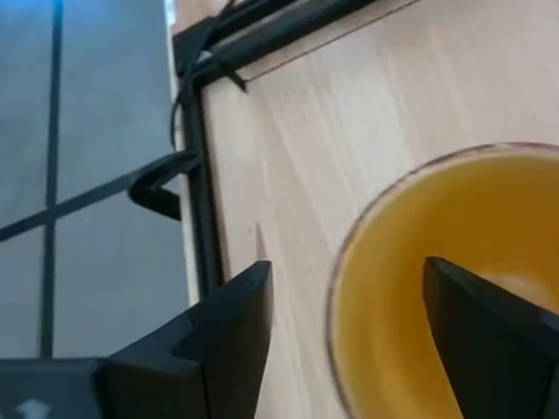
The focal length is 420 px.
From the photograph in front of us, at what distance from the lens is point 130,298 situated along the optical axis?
5.163 feet

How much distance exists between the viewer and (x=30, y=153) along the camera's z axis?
2.12m

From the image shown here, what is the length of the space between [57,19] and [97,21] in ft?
1.16

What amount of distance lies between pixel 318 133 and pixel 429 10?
97 millimetres

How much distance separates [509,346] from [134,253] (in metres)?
1.68

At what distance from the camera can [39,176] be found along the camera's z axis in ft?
6.65

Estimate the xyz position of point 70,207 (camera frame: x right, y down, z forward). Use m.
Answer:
(-0.904, -0.009, 1.864)

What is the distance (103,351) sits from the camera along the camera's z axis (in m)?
1.57

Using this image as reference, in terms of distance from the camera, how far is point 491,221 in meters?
0.12

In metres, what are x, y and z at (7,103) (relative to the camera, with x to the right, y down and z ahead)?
(-1.480, -0.579, 2.350)

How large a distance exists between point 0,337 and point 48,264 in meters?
0.37

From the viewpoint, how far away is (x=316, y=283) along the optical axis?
8.78 inches

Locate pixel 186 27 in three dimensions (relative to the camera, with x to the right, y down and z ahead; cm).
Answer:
(-11.8, -23.4, 54.0)

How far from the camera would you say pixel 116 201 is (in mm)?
1749

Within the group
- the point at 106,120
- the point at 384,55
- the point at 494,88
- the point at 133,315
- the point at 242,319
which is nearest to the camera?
the point at 242,319

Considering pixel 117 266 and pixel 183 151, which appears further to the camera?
pixel 117 266

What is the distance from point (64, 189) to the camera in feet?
6.29

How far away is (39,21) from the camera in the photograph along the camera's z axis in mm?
2449

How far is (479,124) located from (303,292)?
0.13 meters

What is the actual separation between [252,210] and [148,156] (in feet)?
4.64

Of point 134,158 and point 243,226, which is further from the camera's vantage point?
point 134,158

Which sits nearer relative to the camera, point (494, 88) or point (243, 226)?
point (494, 88)

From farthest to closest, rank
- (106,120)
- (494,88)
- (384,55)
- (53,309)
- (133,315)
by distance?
(106,120) > (53,309) > (133,315) > (384,55) > (494,88)
